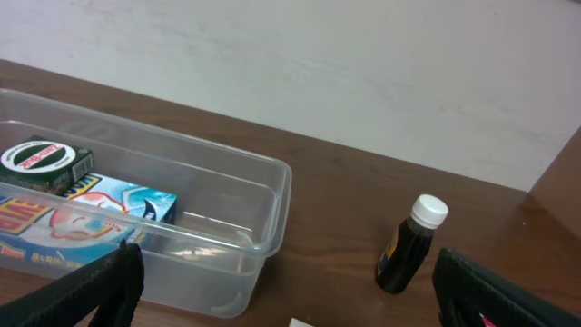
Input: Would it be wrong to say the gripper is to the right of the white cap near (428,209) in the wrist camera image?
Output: yes
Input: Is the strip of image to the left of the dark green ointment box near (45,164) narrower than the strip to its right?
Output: yes
